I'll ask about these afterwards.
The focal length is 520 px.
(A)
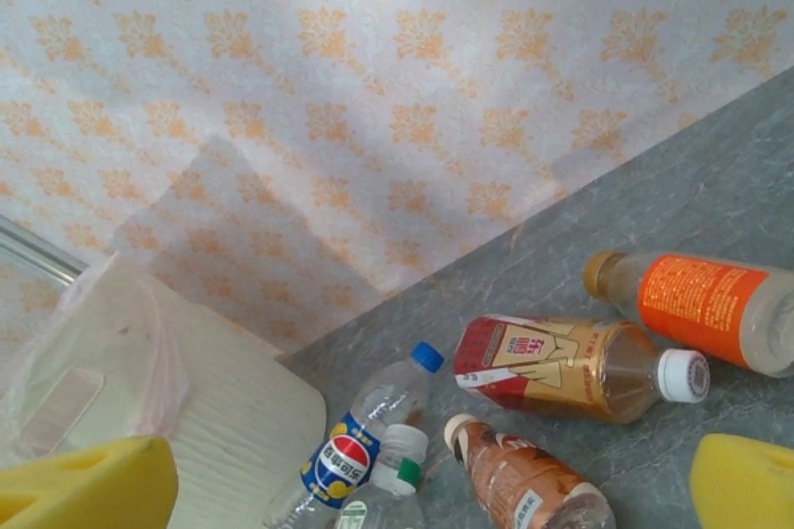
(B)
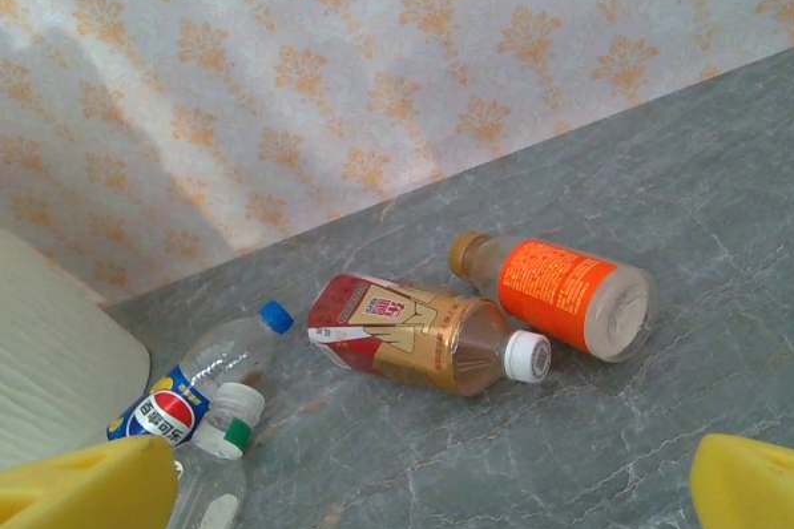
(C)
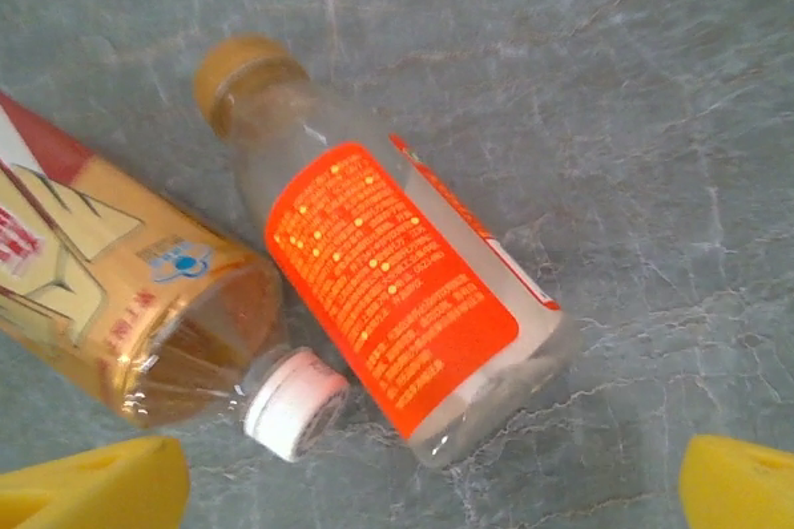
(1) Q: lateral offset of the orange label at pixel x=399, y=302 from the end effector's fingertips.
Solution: 0.8 cm to the left
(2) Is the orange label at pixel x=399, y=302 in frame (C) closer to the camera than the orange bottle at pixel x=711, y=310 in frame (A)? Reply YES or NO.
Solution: YES
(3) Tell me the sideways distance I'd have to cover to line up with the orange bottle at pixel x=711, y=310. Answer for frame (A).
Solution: 15.5 cm to the right
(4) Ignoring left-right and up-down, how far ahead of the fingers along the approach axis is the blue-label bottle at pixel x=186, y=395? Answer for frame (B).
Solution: 26.7 cm
